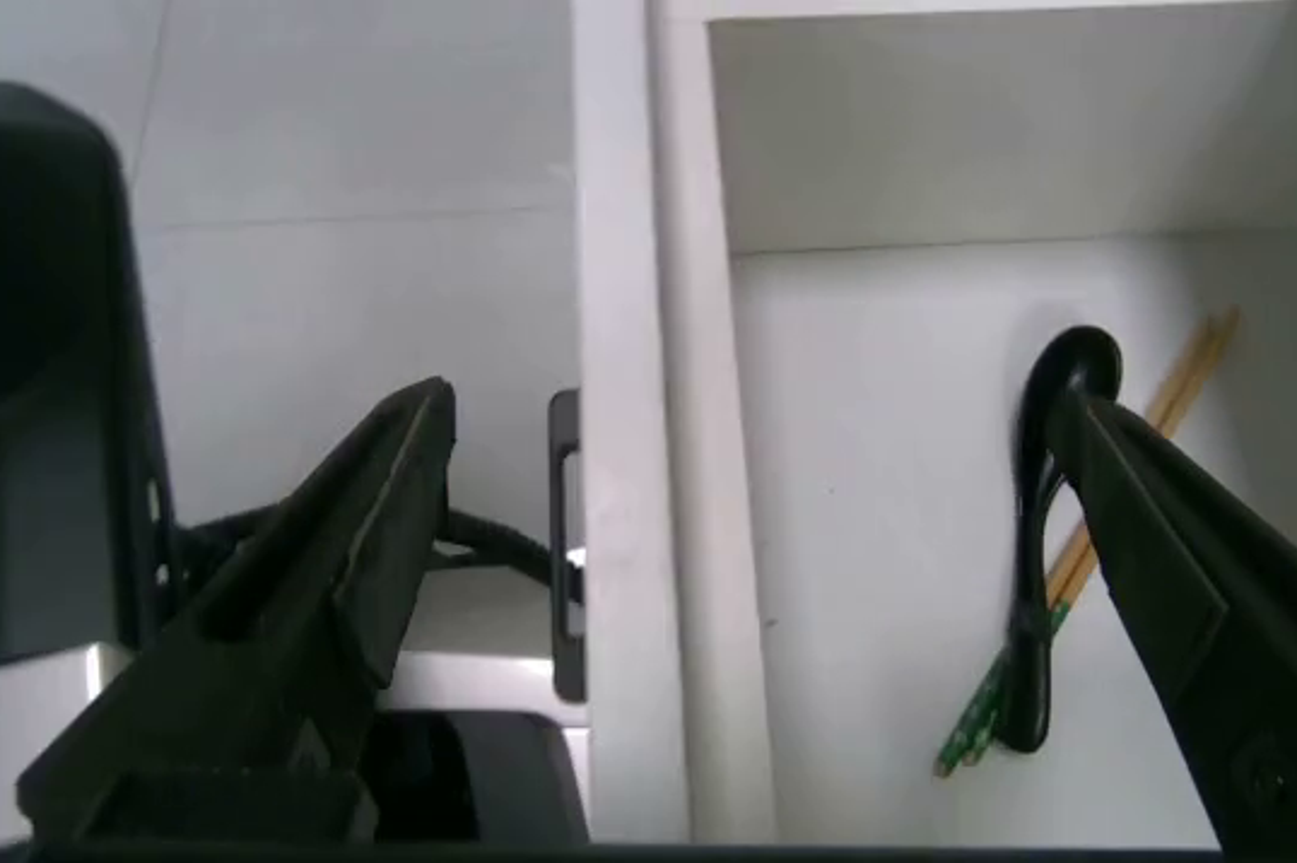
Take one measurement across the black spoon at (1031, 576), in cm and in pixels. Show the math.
Real size ≈ 16.5 cm
Endpoints: (998, 739), (1084, 326)
Size in the image = √((1084 - 998)² + (739 - 326)²) = 422 px
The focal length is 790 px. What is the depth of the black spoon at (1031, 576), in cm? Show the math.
Distance from the camera = focal length × real size / size in the image = 790 × 16.5 / 422 = 30.9 cm
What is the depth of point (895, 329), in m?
0.357
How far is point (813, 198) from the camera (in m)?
0.328
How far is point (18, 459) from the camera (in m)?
0.253
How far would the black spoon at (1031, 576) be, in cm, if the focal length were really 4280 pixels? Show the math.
Distance from the camera = focal length × real size / size in the image = 4280 × 16.5 / 422 = 167.3 cm
